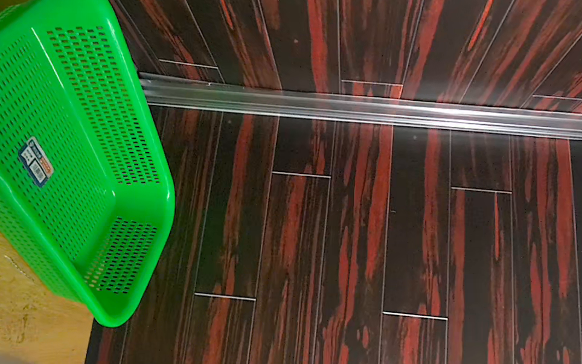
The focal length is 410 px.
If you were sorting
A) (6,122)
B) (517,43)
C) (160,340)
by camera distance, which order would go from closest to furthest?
(6,122)
(517,43)
(160,340)

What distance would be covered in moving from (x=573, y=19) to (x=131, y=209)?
28.04 inches

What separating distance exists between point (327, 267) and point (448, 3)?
0.42 metres

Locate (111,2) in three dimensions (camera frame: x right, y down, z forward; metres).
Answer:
(-0.261, -0.241, 0.669)

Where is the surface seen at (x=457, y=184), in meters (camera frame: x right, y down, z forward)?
(0.315, 0.008, 0.747)

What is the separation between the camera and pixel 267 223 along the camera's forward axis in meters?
0.75

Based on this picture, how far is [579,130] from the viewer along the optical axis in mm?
747

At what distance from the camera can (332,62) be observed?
0.70m

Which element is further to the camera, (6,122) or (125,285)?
(125,285)

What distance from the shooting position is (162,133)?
2.736 feet

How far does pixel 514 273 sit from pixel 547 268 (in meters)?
0.06

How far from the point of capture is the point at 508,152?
0.76 meters

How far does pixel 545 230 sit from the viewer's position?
70.3 centimetres

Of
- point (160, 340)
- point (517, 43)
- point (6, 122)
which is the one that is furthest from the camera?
point (160, 340)

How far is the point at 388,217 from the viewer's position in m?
0.74

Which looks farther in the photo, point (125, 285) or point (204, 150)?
point (204, 150)

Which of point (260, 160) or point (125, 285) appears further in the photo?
point (260, 160)

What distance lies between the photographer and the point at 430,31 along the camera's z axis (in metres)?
0.61

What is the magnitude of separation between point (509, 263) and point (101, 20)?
709 millimetres

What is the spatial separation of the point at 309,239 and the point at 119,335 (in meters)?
0.37

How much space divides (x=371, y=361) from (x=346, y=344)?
51 mm

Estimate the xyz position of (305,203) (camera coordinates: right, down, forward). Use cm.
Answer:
(3.1, 4.3, 76.0)

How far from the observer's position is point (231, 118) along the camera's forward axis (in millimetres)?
833
